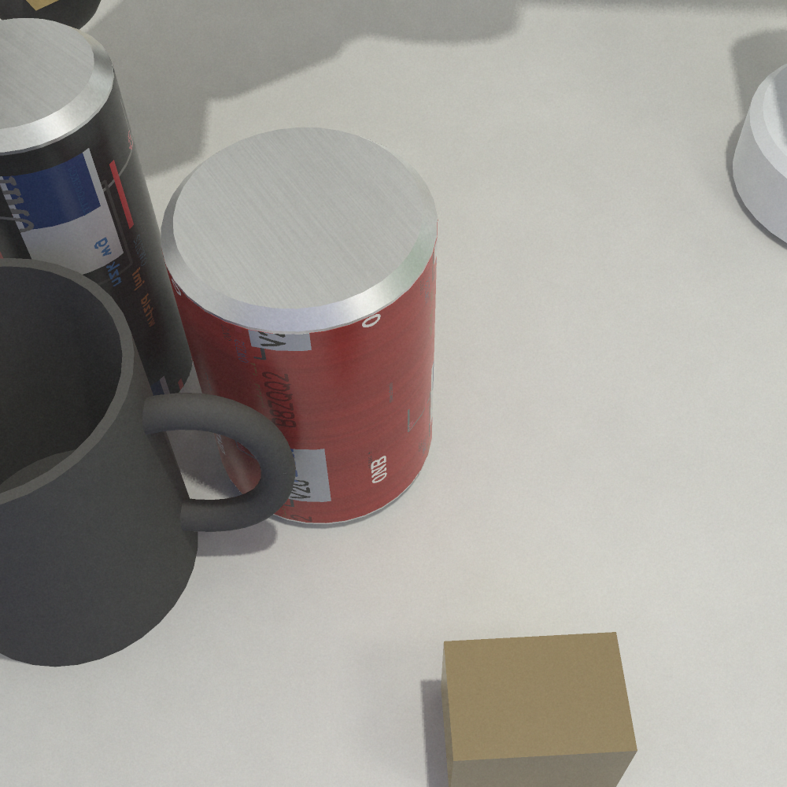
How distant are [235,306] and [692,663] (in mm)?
176

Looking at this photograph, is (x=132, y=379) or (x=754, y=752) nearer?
(x=132, y=379)

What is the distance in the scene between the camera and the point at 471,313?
1.318 feet

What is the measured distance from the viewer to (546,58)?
0.49 m

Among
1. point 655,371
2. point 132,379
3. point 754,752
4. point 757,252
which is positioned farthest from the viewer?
point 757,252

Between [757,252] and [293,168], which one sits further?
[757,252]

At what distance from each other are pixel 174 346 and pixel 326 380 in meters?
0.10

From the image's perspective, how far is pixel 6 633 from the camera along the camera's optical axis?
30.5 cm

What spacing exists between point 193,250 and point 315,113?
21.2 centimetres

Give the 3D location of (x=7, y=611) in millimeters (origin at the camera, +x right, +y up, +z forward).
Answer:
(-105, -59, 291)

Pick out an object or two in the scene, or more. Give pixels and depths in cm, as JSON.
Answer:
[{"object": "mug", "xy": [116, 490], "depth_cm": 27.3}, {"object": "block", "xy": [536, 711], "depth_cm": 27.9}]

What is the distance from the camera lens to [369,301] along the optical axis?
0.873 ft

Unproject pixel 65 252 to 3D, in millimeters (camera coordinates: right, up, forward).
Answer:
(-92, 40, 299)

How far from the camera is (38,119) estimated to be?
26.8 cm

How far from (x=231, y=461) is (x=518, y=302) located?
132 millimetres

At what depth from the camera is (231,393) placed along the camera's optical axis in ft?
0.97

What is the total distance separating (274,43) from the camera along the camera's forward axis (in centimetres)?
49.5

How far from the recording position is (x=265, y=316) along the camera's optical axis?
0.26m
